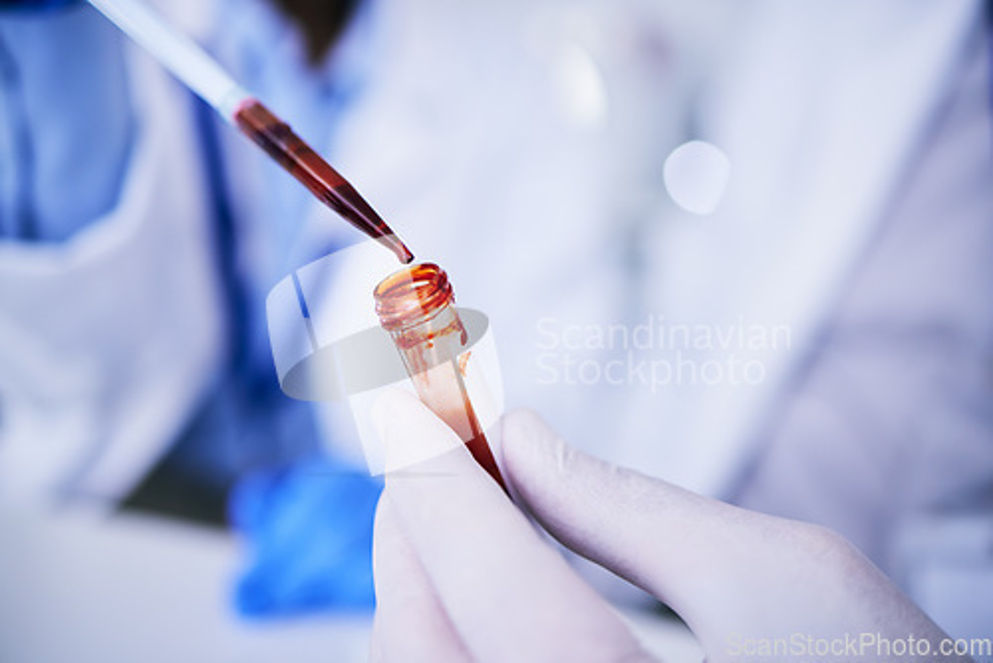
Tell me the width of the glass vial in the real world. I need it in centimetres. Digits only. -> 1.2
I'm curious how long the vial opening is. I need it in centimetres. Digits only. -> 1.3
